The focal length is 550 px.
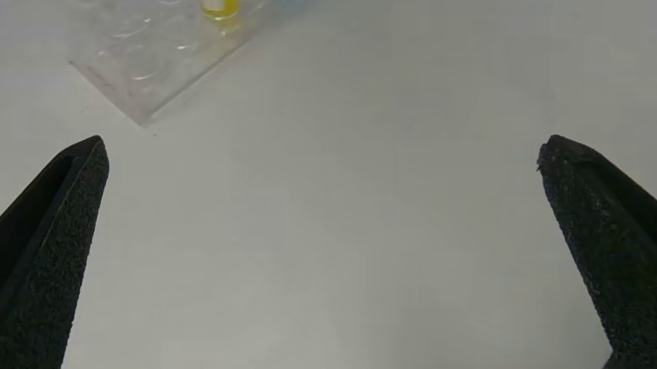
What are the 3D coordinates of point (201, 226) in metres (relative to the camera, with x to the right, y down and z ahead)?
(-0.083, 0.027, 0.348)

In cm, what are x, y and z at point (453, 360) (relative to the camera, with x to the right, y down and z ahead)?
(7.0, 10.1, 32.2)

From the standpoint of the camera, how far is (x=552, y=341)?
0.33 metres

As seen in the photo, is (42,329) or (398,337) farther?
(398,337)

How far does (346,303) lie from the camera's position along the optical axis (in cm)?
33.3

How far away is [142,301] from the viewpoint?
322mm

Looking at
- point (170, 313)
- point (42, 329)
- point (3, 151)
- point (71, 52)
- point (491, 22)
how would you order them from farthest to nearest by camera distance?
1. point (491, 22)
2. point (71, 52)
3. point (3, 151)
4. point (170, 313)
5. point (42, 329)

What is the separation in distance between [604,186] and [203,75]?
1.123ft

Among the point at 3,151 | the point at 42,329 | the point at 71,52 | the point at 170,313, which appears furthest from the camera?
the point at 71,52

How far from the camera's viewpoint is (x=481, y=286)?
0.34 m

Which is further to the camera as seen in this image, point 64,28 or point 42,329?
point 64,28

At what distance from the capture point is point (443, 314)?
33.4 centimetres

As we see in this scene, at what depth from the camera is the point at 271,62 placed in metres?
0.42

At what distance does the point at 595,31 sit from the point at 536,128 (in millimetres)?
117

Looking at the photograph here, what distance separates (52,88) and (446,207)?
29.5 cm

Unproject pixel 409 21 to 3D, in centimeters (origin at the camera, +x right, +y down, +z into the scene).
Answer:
(6.5, -13.2, 44.7)

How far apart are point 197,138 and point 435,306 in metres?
0.19

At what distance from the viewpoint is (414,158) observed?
0.39 m

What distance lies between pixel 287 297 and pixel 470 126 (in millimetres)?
182

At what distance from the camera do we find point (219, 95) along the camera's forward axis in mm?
397

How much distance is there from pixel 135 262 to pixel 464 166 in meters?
0.23

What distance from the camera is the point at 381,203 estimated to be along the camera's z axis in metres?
0.37
